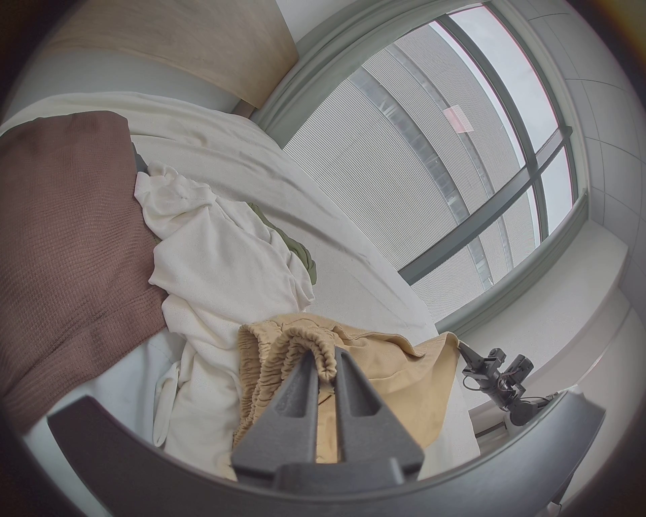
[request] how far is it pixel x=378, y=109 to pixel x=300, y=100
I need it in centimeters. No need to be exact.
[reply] 46 cm or so.
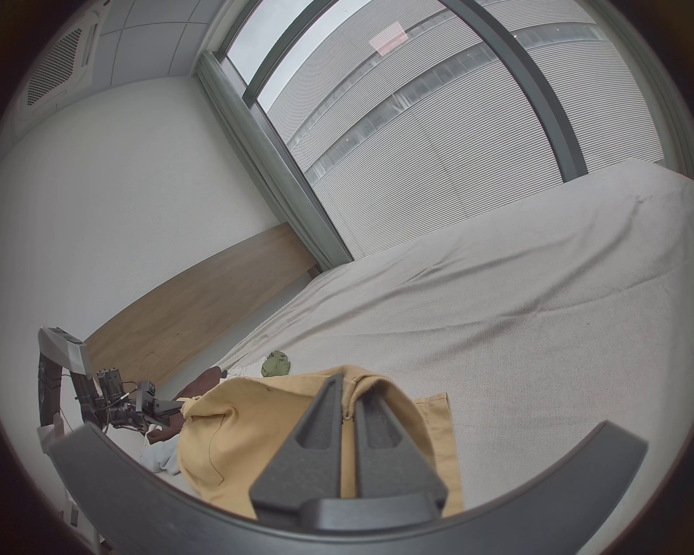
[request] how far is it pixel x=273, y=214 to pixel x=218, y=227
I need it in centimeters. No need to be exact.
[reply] 43 cm or so.
